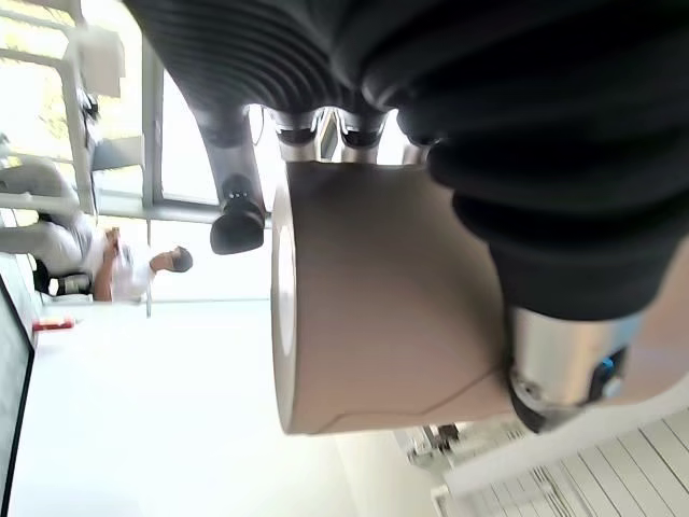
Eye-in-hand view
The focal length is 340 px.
Operator: Depth estimate for pixel x=478, y=182, please. Measure in millimetres. A rough figure will do.
Robot: about 63 mm
Operator: What's the length of the vector from pixel x=478, y=182 to pixel x=313, y=77, in millimetres? A rough figure will do.
Robot: about 51 mm
Operator: Does pixel x=317, y=400 sit beyond the 130 mm mark from the camera? Return a boolean.
Robot: false
Operator: How distant is pixel x=382, y=329 from pixel x=317, y=400, in millimetres? A rough figure will do.
Robot: about 25 mm
Operator: Please compute the straight-line distance between pixel x=382, y=91 and pixel x=338, y=199. Measure in millimetres. A rough figure will do.
Robot: about 35 mm
Operator: How much further from the lens than pixel x=382, y=91 is pixel x=382, y=329, in millimetres? A rough figure will do.
Robot: about 24 mm
Operator: depth of pixel x=326, y=411
Measure in millimetres. A rough figure will do.
Robot: about 90 mm
